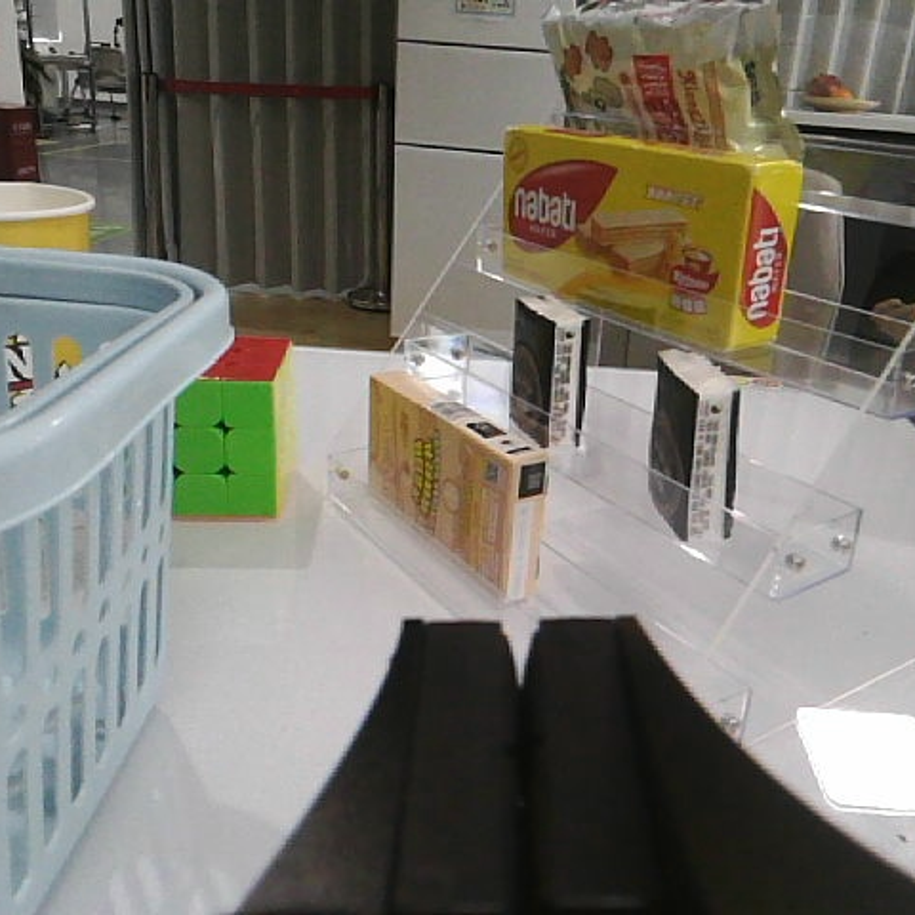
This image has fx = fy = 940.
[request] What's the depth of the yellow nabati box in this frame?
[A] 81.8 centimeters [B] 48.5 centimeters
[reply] [B]
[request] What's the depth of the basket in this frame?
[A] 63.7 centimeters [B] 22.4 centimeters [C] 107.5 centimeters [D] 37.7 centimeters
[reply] [D]
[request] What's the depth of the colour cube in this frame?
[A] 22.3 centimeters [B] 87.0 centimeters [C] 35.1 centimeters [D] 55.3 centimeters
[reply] [D]
